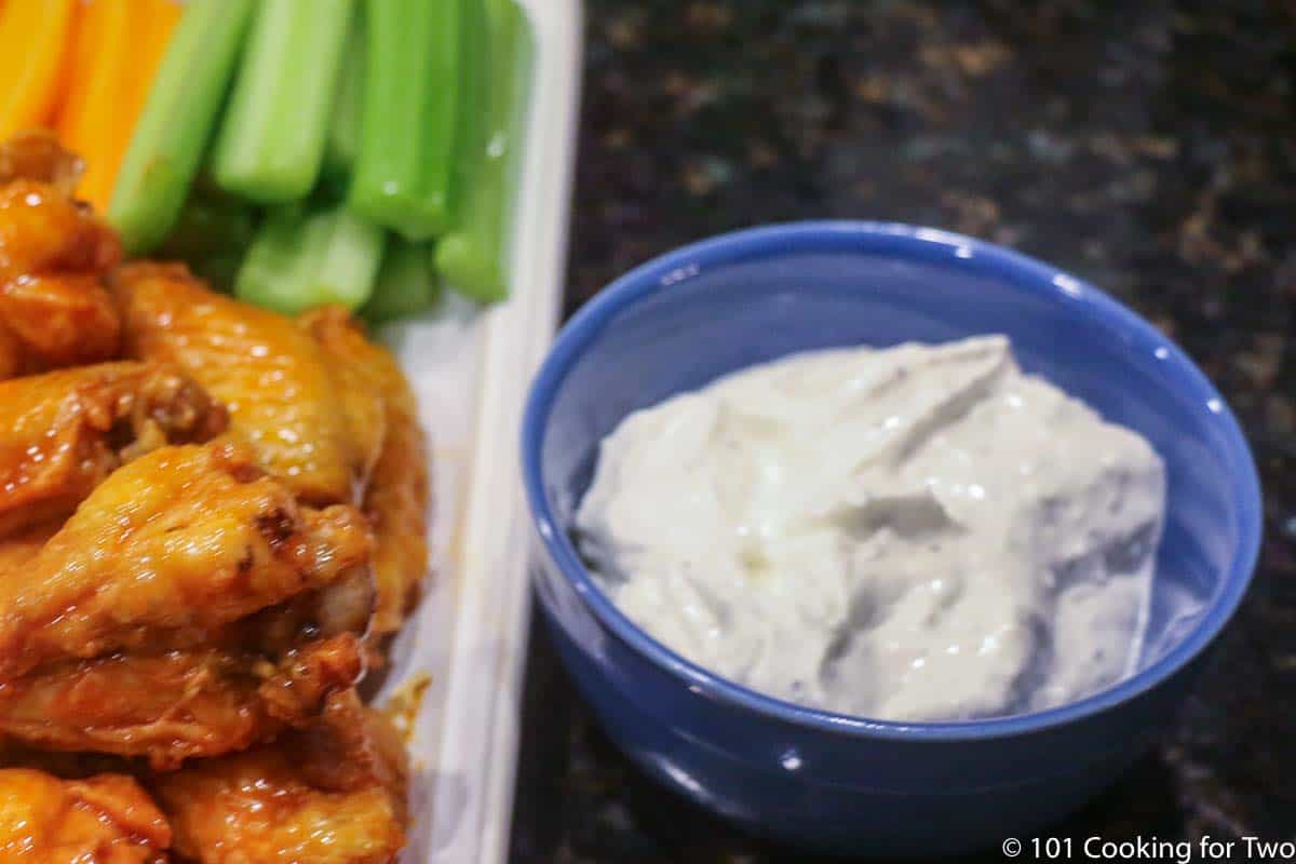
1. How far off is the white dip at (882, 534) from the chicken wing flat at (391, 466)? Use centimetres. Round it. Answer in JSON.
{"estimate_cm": 9}
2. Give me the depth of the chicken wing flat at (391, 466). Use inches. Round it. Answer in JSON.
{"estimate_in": 13}
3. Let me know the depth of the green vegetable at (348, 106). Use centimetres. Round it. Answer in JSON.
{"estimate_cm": 38}
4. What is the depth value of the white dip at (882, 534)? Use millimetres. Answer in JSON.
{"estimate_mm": 309}
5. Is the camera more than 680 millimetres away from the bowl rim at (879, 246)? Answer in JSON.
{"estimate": false}
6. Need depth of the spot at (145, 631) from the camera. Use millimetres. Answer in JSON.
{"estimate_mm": 260}
